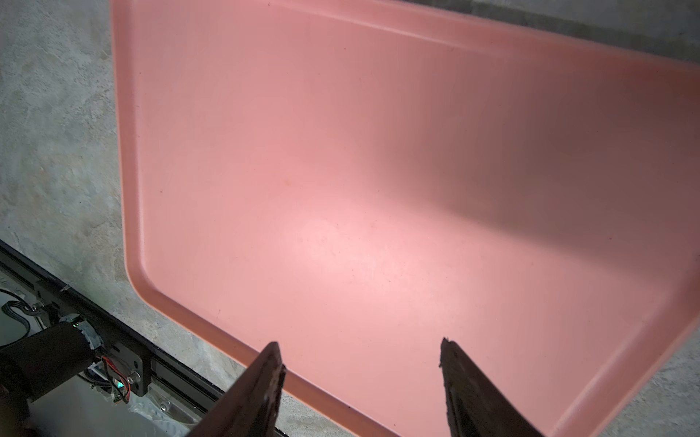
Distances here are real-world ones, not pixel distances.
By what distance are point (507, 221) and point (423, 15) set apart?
0.112 m

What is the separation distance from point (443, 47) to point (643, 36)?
0.272ft

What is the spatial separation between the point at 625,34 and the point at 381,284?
0.555 feet

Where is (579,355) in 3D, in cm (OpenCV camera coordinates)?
(13.0, 7.6, 14.3)

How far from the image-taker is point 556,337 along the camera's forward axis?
0.145m

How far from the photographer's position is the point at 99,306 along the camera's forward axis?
0.301 m

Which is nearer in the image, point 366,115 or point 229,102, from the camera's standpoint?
point 366,115

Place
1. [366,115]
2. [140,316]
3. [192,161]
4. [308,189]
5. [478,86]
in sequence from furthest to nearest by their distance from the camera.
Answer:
[140,316] > [192,161] > [308,189] > [366,115] > [478,86]

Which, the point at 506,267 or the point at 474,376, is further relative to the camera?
the point at 506,267

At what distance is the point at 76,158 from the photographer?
0.801ft

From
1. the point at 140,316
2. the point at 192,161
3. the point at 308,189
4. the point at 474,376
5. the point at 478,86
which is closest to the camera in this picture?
the point at 474,376

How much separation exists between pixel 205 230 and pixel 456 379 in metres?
0.212

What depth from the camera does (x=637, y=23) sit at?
0.106 meters

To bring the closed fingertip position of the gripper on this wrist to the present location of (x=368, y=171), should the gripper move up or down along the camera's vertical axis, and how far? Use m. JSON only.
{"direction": "up", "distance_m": 0.077}

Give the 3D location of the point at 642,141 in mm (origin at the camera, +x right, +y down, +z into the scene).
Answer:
(133, -32, 114)

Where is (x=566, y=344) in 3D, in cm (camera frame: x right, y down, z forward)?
(12.3, 7.0, 14.4)

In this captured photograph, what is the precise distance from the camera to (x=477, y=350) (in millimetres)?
161

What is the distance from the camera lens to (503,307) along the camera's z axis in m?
0.150

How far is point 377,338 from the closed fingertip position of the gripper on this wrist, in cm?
9.5

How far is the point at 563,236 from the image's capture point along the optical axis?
0.433ft

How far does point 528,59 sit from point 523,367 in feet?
0.543

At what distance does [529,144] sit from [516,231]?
0.044m

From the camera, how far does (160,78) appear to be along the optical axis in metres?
0.189

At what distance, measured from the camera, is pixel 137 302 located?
0.899ft

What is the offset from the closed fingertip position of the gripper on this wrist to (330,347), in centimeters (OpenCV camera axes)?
(-2.1, 4.9, 10.3)

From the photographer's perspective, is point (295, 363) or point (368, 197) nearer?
point (368, 197)

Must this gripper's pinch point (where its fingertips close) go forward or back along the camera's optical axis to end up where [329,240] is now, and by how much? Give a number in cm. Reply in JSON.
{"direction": "forward", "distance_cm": 8.1}
